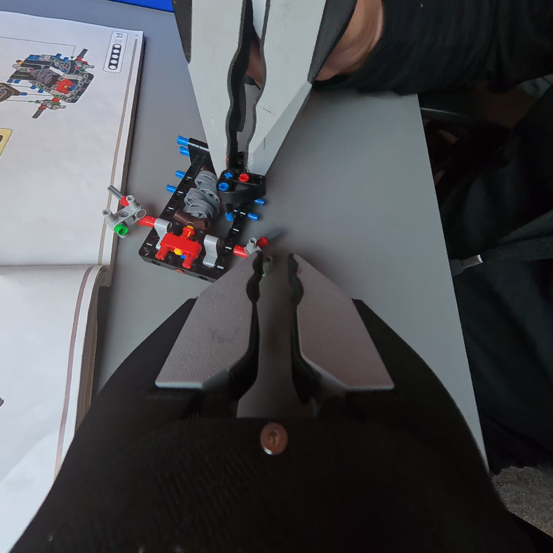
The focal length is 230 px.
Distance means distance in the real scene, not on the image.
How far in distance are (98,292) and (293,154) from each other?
7.54 inches

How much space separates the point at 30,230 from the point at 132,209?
6.6 centimetres

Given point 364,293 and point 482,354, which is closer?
point 364,293

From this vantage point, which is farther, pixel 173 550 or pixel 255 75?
pixel 255 75

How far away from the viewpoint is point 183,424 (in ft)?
0.171

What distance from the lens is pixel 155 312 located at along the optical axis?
5.83 inches

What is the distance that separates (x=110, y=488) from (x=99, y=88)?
0.284 m

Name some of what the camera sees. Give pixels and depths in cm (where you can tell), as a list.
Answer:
- open instruction booklet [60,185]: 16.3 cm
- lego assembly [191,221]: 14.6 cm
- small grey-and-red axle connector [254,246]
- grey worktop [344,185]: 21.3 cm

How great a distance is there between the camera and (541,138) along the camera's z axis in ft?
0.663

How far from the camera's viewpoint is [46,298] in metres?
0.127

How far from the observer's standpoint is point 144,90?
215 mm

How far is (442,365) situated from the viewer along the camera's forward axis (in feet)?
0.550

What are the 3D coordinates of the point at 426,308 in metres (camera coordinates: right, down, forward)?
(0.118, 0.025, 0.182)

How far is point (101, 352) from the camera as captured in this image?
13.6 cm

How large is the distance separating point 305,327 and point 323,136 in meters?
0.220

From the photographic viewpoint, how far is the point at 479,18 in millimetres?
225

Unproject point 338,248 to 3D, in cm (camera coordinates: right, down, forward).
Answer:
(5.0, -2.3, 18.8)
